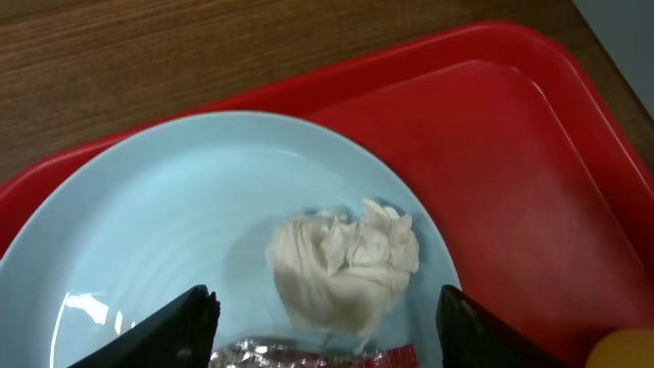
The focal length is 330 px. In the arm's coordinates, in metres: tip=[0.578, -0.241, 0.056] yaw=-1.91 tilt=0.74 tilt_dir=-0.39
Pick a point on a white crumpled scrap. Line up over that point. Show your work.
White crumpled scrap: pixel (342, 267)
Where the gripper would land: (319, 294)
Gap right in the picture ≈ 0.011 m
Gap up in the picture ≈ 0.012 m
Picture right, in the arm's axes = (cos(yaw), sin(yaw)) = (cos(-1.91), sin(-1.91)) = (-0.333, -0.943)
Picture up, in the arm's axes = (-sin(yaw), cos(yaw)) = (0.943, -0.333)
Move = gap right × picture right + gap up × picture up = 0.011 × (-0.333, -0.943) + 0.012 × (0.943, -0.333) = (0.008, -0.014) m
Target = tip + move = (0.578, -0.241) + (0.008, -0.014) = (0.586, -0.255) m
Length of the move = √(0.008² + (-0.014)²) = 0.016 m
Already lined up (within 0.02 m)? 0.016 < 0.02, so yes
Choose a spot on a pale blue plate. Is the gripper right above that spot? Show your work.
Pale blue plate: pixel (175, 225)
Where the gripper would land: (319, 294)
Gap right in the picture ≈ -0.067 m
Gap up in the picture ≈ 0.030 m
Picture right, in the arm's axes = (cos(yaw), sin(yaw)) = (cos(-1.91), sin(-1.91)) = (-0.333, -0.943)
Picture up, in the arm's axes = (-sin(yaw), cos(yaw)) = (0.943, -0.333)
Move = gap right × picture right + gap up × picture up = -0.067 × (-0.333, -0.943) + 0.030 × (0.943, -0.333) = (0.051, 0.053) m
Target = tip + move = (0.578, -0.241) + (0.051, 0.053) = (0.629, -0.188) m
Length of the move = √(0.051² + 0.053²) = 0.074 m
Lined up (within 0.02 m)? 0.074 ≥ 0.02, so no
